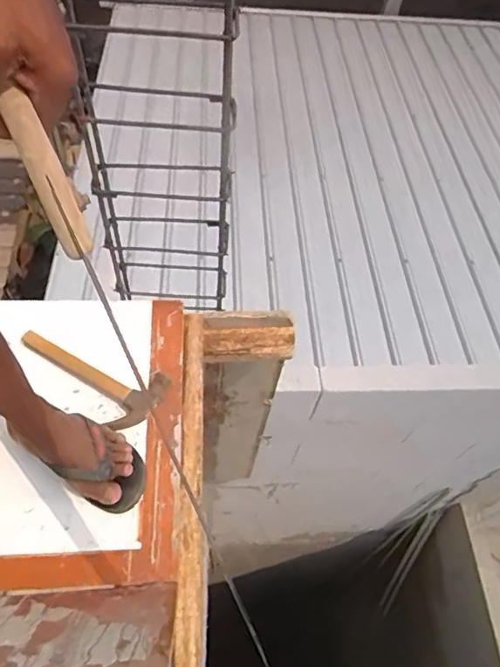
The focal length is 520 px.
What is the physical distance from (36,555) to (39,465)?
0.419 ft

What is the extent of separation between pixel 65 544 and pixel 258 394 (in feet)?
2.079

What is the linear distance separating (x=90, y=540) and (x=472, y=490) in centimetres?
188.2

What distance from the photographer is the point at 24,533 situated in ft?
2.403

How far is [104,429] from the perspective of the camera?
0.777 meters

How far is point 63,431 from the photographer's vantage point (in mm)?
766

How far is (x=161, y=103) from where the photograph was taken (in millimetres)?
761

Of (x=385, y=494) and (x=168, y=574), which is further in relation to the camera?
(x=385, y=494)

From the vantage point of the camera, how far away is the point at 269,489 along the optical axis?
2008 millimetres

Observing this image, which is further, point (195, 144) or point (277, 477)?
point (277, 477)

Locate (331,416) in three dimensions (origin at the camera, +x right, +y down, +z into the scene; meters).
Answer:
(0.222, 0.226, 1.432)

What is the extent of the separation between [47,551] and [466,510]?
6.544ft

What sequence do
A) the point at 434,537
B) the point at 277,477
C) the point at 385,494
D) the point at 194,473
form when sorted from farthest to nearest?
the point at 434,537 → the point at 385,494 → the point at 277,477 → the point at 194,473

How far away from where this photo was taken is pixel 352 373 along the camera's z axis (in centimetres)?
130.3

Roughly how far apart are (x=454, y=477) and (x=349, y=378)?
3.286 ft

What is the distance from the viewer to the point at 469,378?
1.317m

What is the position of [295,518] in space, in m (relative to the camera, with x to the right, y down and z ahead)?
(0.211, 0.859, 2.434)

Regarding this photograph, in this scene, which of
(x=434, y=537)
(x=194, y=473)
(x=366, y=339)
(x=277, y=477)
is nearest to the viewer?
(x=194, y=473)

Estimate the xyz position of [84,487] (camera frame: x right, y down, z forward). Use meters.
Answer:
(-0.235, 0.218, 0.739)

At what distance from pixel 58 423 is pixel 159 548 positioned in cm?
23.2

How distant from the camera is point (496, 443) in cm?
168.5

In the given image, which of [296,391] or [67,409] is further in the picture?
[296,391]

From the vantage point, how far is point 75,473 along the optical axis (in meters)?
0.748
